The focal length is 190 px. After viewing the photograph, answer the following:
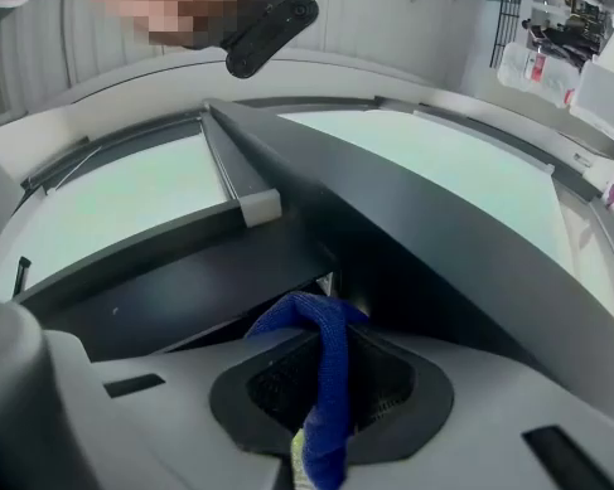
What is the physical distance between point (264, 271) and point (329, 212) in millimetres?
60

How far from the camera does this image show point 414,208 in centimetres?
9.6

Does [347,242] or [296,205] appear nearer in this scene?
[347,242]

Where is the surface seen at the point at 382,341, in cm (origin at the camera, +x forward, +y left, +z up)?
(8.0, -3.4, -4.6)

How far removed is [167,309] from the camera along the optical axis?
11.1 cm

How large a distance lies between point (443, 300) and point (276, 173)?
0.161 meters

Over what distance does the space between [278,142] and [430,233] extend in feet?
0.537

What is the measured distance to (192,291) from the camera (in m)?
0.120

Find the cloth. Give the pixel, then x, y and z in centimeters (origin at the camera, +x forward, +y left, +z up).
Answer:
[328, 379], at (9.5, -1.0, -7.6)

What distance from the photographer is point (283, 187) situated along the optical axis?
0.552 feet

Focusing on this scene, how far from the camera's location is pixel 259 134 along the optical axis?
205mm

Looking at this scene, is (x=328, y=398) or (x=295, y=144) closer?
(x=328, y=398)

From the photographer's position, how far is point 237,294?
12.0 centimetres

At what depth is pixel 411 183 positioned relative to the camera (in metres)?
0.116

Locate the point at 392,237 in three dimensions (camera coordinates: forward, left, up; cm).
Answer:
(8.2, -4.0, 0.3)

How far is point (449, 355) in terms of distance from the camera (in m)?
0.059

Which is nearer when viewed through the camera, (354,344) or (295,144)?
(354,344)
